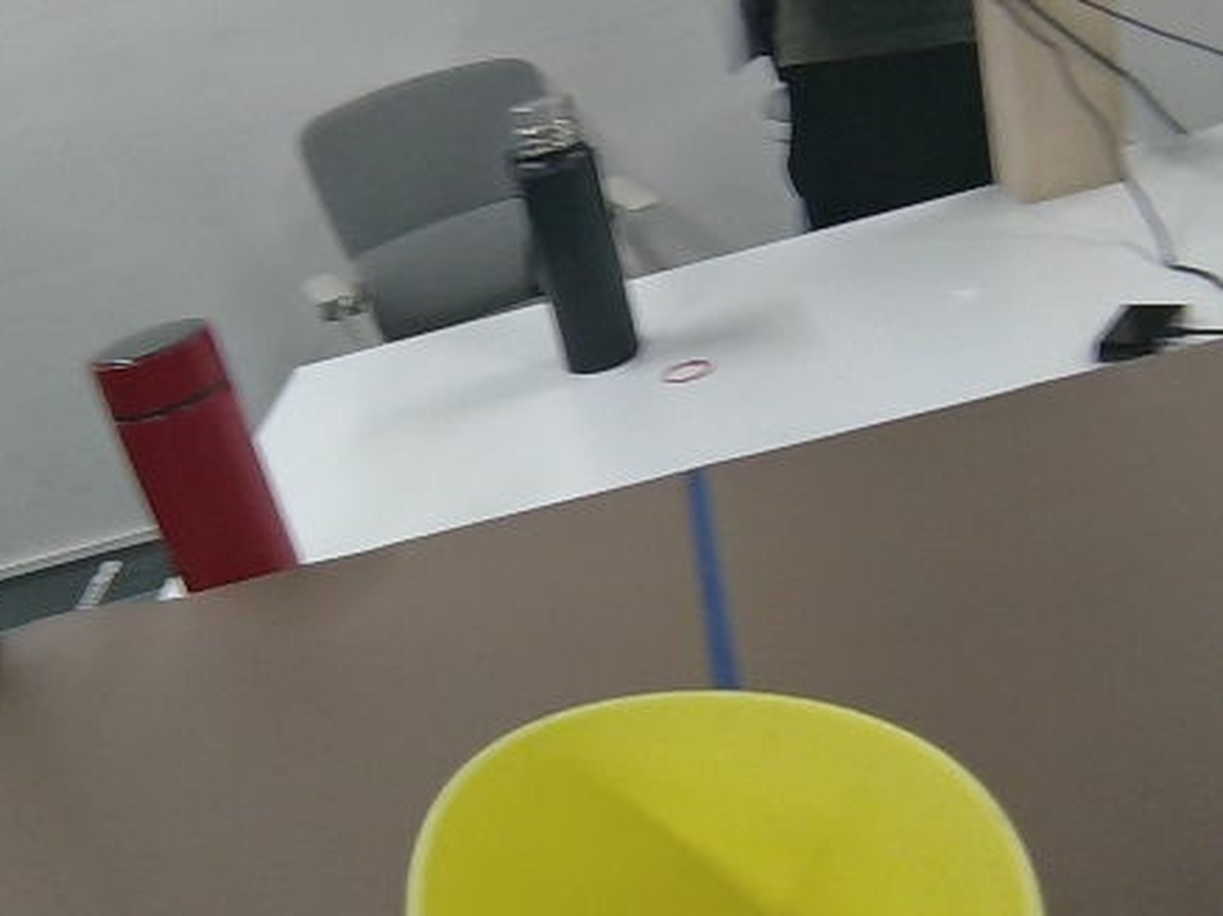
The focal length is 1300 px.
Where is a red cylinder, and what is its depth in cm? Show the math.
Pixel: (166, 383)
Endpoints: (144, 330), (238, 578)
Size in the image = sqrt((238 - 144)^2 + (578 - 330)^2) = 265 px
Physical size: about 13.4 cm
Distance from the camera = focal length * physical size / size in the image = 1300 * 13.4 / 265 = 65.7 cm
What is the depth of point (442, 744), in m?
0.49
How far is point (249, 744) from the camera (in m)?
0.53
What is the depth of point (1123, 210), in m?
1.12
